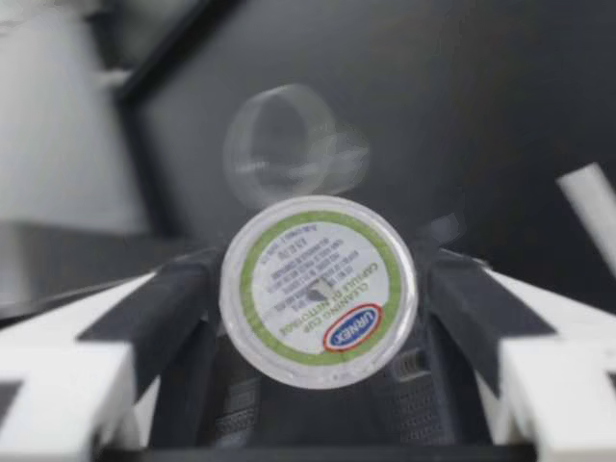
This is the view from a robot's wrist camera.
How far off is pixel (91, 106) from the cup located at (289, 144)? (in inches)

11.7

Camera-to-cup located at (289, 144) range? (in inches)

19.8

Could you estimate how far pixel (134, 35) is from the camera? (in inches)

25.6

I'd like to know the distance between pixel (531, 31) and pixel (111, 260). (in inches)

11.4

